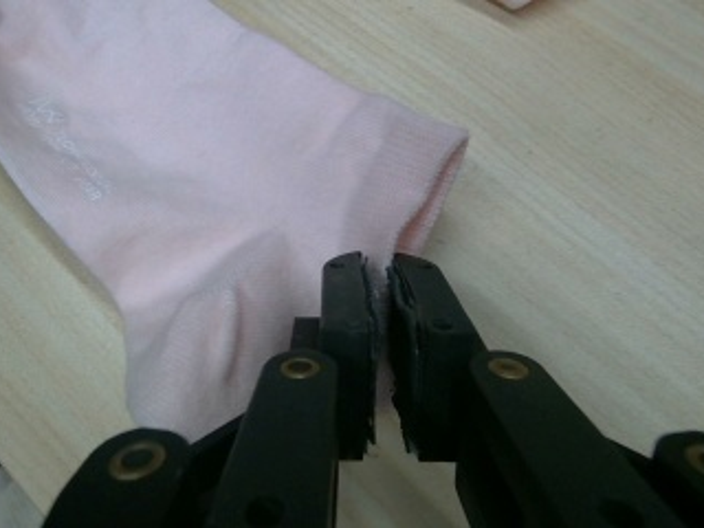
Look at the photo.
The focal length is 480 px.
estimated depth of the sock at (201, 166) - 11.4 centimeters.
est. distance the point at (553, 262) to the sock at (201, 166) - 9.0 centimeters.
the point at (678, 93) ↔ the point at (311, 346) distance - 12.0 centimeters.
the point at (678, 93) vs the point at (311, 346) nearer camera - The point at (311, 346).
